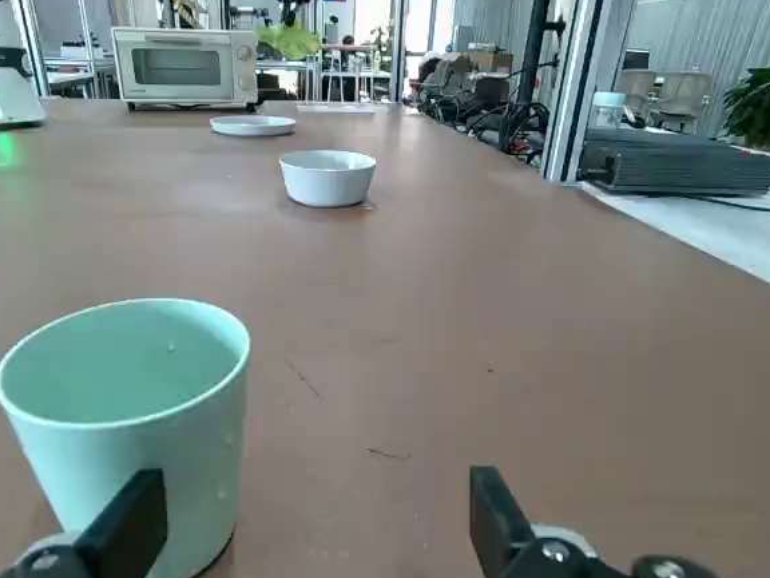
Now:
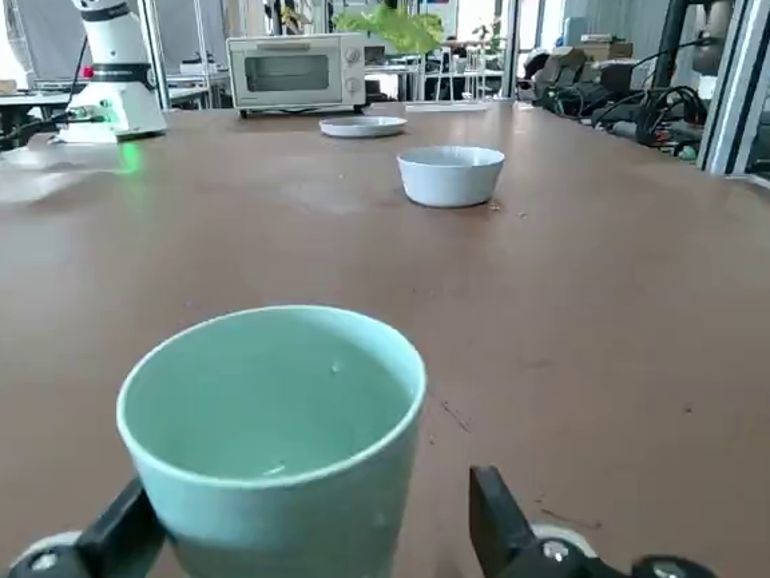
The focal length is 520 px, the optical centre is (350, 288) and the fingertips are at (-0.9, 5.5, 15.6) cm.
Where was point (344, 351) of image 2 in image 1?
[182, 331]
